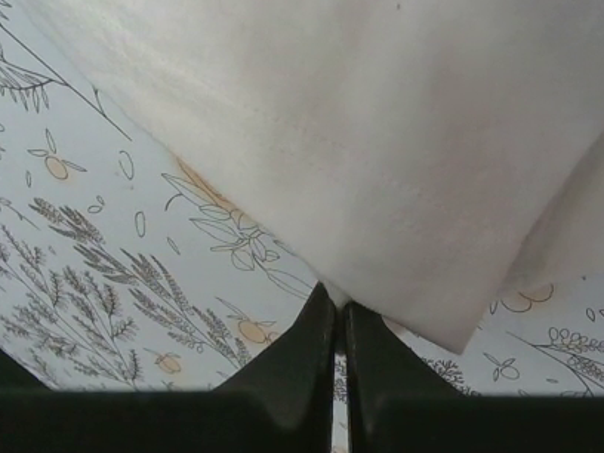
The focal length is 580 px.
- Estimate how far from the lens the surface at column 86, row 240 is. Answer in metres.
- Close to 0.226 metres.
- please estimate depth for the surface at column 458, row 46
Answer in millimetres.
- The surface at column 458, row 46 sits about 108 millimetres away.
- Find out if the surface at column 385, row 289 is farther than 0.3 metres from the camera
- No.
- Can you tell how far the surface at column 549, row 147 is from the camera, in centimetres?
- Around 11.4 centimetres.
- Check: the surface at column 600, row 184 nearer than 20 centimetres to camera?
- Yes.
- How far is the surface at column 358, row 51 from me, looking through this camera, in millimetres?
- Looks like 115 millimetres.
